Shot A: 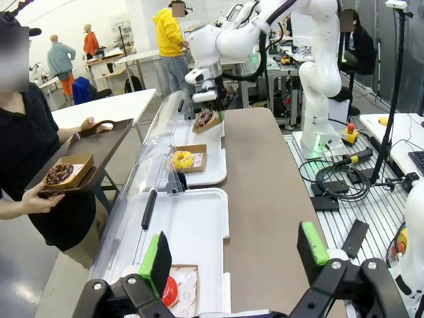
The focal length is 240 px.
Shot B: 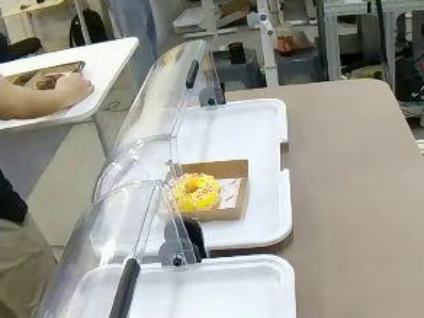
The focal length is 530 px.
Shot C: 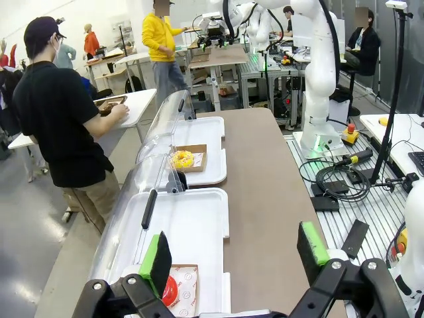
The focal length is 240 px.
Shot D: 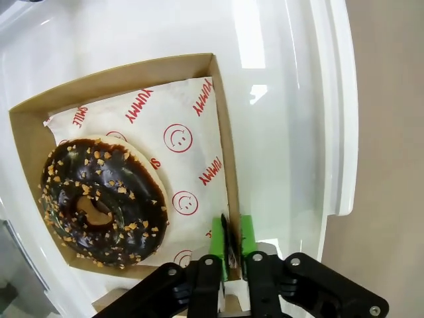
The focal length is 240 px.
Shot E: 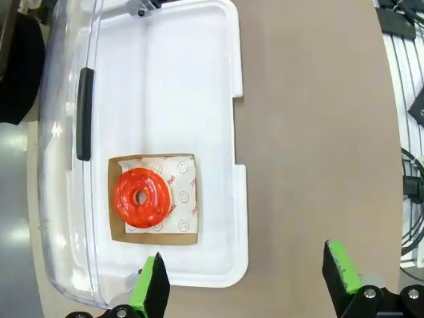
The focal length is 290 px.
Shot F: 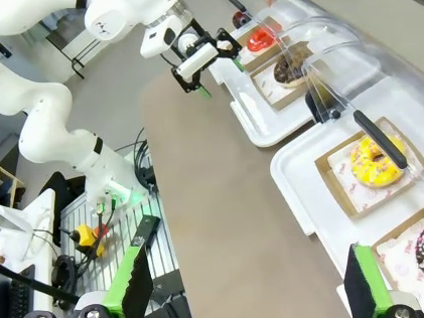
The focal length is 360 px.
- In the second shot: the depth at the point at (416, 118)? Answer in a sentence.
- The depth is 268 cm.
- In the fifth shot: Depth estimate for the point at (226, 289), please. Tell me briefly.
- About 42 cm from the camera.
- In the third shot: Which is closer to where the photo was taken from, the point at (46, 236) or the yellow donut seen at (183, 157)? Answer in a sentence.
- The yellow donut seen at (183, 157) is nearer the lens.
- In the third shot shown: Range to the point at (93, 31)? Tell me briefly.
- Estimated at 375 cm.
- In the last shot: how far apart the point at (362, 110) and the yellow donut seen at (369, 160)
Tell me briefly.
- ~12 cm
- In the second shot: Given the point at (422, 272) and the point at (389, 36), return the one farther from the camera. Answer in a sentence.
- That's the point at (389, 36).
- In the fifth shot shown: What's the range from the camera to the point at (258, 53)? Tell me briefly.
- Approximately 43 cm.
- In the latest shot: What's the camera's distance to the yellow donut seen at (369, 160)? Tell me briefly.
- 53 cm.
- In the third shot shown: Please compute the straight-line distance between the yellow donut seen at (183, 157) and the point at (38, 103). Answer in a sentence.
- That's roughly 64 cm.
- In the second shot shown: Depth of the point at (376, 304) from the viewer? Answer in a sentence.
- The camera is 62 cm from the point at (376, 304).
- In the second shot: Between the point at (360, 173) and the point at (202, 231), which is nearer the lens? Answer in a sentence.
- The point at (202, 231) is closest.
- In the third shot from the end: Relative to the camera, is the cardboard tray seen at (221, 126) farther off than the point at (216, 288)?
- Yes
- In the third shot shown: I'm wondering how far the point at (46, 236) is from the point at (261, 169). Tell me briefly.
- Just about 204 cm.
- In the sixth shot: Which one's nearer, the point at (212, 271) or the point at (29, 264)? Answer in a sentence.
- The point at (212, 271) is nearer the lens.
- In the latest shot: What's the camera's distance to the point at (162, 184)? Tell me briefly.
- Looks like 83 cm.
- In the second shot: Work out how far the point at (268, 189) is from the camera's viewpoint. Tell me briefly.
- Close to 86 cm.
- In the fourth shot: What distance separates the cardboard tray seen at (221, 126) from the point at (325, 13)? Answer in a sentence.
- It's about 8 cm.
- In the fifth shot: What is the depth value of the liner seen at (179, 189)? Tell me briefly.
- Depth: 43 cm.
